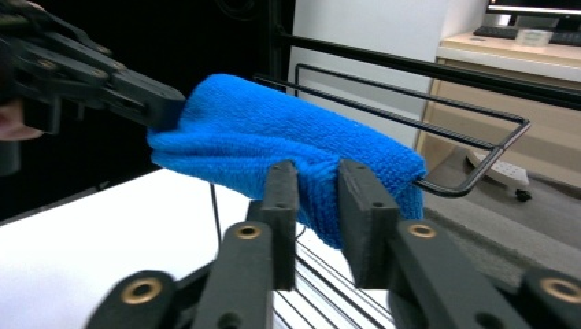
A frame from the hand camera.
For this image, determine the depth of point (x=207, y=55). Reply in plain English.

1.44 meters.

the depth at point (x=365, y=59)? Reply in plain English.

That's 1.12 meters.

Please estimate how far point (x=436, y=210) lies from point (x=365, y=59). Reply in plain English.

roughly 0.81 meters

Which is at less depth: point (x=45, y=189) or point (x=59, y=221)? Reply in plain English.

Point (x=59, y=221) is closest.

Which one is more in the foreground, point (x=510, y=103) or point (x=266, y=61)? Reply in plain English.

That would be point (x=510, y=103).

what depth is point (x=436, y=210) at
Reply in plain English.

Approximately 1.44 meters.

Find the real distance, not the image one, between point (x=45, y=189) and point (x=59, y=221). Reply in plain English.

Straight line: 1.07 meters.

